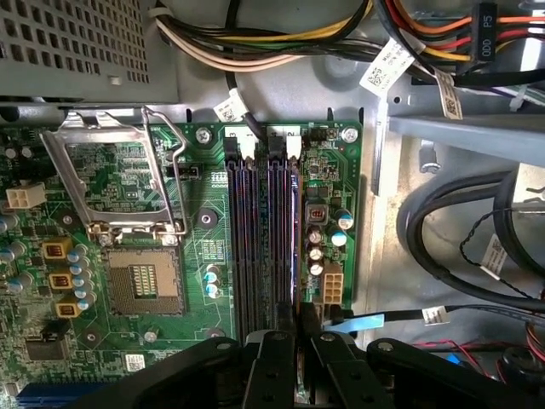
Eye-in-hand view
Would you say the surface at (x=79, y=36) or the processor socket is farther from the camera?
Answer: The farther one is the processor socket.
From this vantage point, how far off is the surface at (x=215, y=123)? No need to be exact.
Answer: About 7 in.
